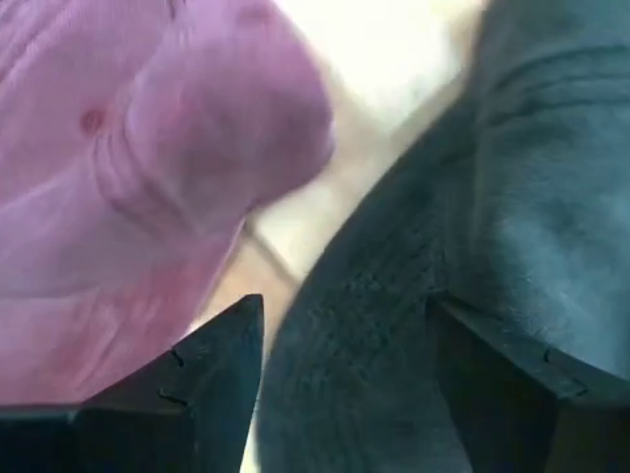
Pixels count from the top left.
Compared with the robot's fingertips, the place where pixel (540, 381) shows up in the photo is lower.
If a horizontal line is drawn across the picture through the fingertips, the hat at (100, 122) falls above it.
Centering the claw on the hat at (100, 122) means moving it 7.5 centimeters to the left and 4.3 centimeters up.
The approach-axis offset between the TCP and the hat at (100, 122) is 3.7 centimeters.
